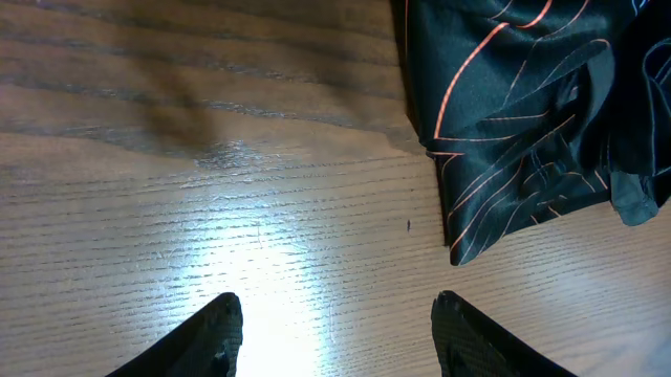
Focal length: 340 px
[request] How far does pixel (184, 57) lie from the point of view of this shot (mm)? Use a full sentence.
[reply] The depth of pixel (184, 57) is 116 mm.
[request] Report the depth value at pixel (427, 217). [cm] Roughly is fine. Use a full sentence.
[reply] Measured from the camera, pixel (427, 217) is 17 cm away.
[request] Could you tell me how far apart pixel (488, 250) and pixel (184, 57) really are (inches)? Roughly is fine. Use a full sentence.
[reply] The distance separating pixel (488, 250) and pixel (184, 57) is roughly 7 in.
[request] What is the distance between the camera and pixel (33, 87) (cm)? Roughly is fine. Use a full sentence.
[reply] From the lens, pixel (33, 87) is about 11 cm away.
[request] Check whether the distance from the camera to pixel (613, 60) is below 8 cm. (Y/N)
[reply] N
